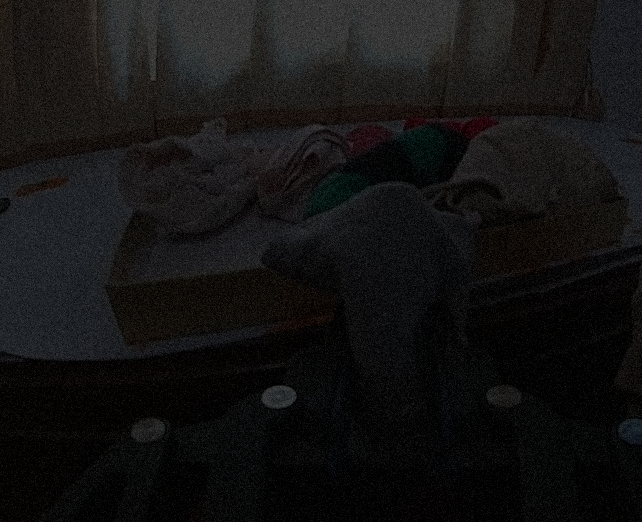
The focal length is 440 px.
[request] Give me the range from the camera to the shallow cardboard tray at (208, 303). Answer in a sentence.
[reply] That's 184 millimetres.
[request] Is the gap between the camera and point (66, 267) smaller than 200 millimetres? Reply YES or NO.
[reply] NO.
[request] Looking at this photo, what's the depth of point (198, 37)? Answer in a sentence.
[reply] The camera is 585 millimetres from point (198, 37).
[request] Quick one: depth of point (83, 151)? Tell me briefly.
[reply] Roughly 646 millimetres.
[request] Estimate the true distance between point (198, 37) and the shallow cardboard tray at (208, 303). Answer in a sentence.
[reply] It comes to 555 millimetres.
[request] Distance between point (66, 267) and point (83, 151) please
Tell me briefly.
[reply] Best guess: 485 millimetres.
